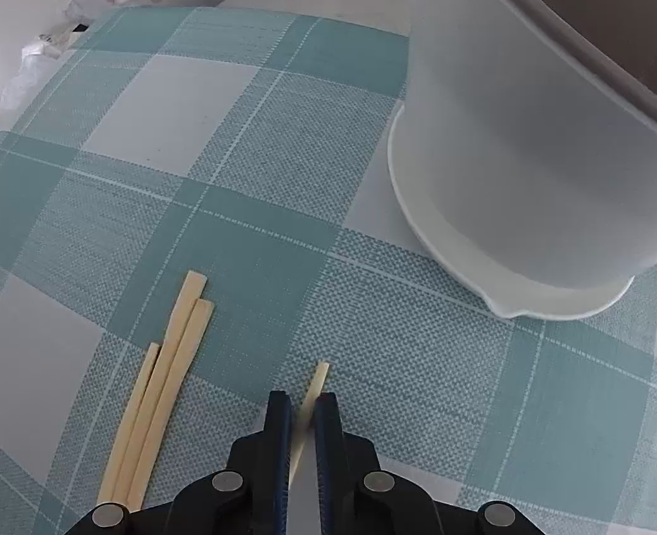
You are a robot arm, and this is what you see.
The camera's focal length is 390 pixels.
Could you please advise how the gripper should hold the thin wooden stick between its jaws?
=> Gently, to avoid snapping it.
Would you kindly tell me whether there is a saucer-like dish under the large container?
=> Yes, the container is sitting on a white saucer-like dish.
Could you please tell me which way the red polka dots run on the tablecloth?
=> The tablecloth actually has a teal and white checked pattern, not red polka dots.
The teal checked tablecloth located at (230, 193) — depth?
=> 14.2 cm.
